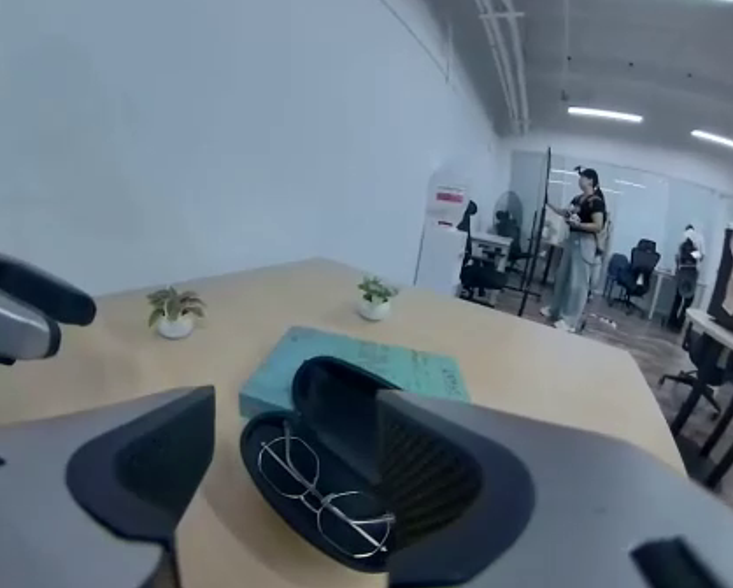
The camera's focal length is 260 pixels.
Of pixel (72, 313) and pixel (402, 195), the more distant from the viewpoint is pixel (402, 195).
Pixel (383, 57) has a depth from the camera of 44 inches.
The camera sees pixel (518, 97) at a depth of 124 inches.
The range from the camera to pixel (49, 222) is 11 inches.
